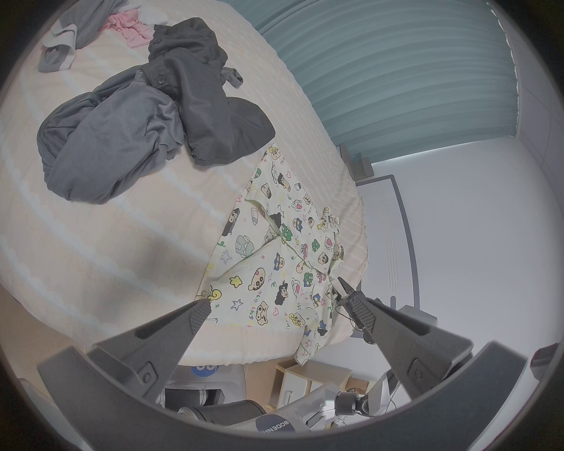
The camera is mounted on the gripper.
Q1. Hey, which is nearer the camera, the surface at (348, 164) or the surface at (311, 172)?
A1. The surface at (311, 172)

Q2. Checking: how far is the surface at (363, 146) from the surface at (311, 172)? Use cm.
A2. 135 cm

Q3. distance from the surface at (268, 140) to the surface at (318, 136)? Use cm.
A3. 65 cm

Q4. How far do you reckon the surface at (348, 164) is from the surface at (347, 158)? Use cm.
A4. 12 cm

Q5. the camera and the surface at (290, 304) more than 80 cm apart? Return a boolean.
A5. False

